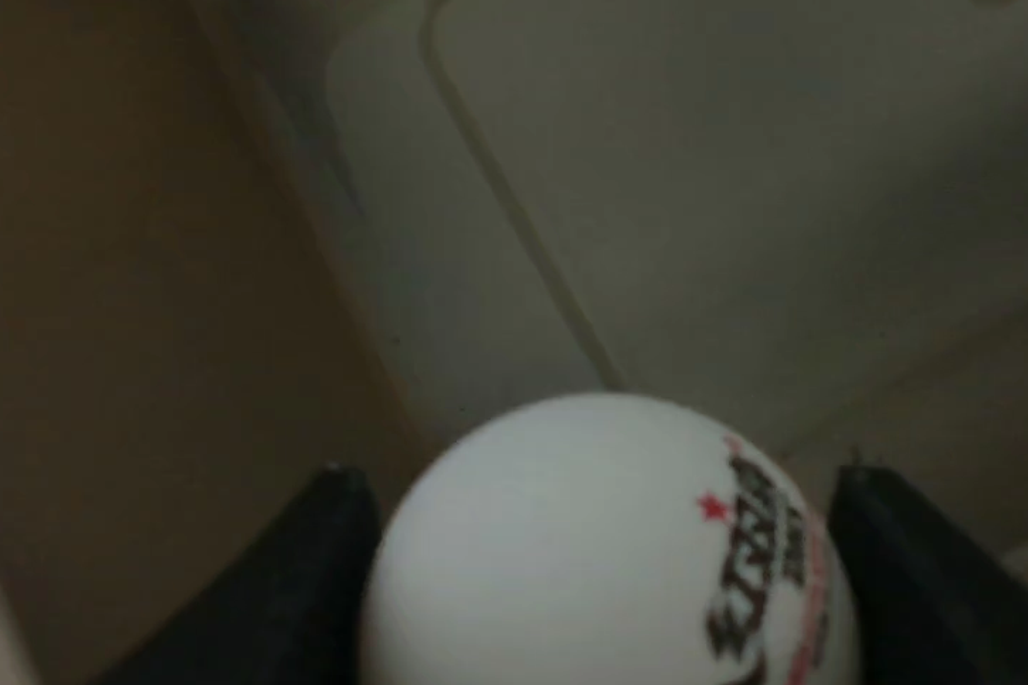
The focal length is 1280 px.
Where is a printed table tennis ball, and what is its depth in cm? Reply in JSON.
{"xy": [610, 600], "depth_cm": 8.5}
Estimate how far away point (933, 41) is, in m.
0.20
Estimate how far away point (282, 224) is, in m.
0.22
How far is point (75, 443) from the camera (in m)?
0.15
